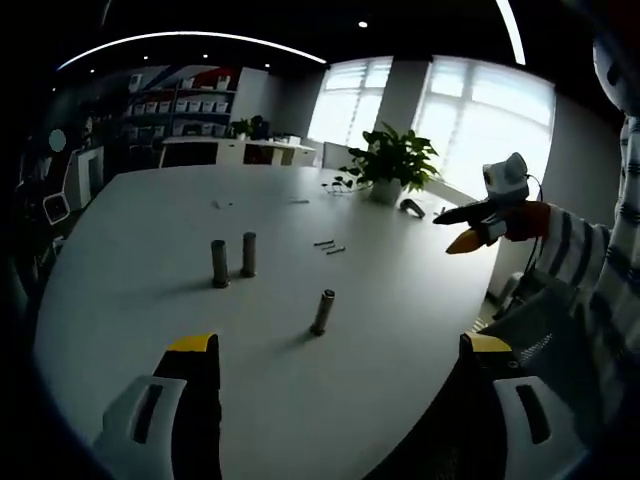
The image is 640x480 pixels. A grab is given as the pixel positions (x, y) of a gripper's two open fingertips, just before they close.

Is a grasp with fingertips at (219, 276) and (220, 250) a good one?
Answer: Yes

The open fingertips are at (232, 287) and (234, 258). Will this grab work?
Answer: No

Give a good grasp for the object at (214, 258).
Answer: [[204, 263], [233, 262]]

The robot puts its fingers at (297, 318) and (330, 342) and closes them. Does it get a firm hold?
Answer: No

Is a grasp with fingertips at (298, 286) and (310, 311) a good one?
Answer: No

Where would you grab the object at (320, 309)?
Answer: [[315, 298], [332, 329]]

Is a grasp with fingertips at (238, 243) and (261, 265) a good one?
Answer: Yes

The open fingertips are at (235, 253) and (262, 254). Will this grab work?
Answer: Yes

